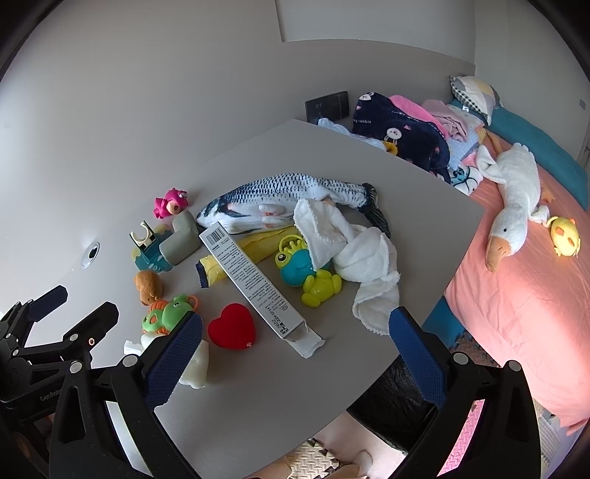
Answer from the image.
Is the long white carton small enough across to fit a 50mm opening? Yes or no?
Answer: yes
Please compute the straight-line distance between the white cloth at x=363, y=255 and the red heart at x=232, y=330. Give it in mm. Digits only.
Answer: 142
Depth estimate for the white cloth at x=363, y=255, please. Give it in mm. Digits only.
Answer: 205
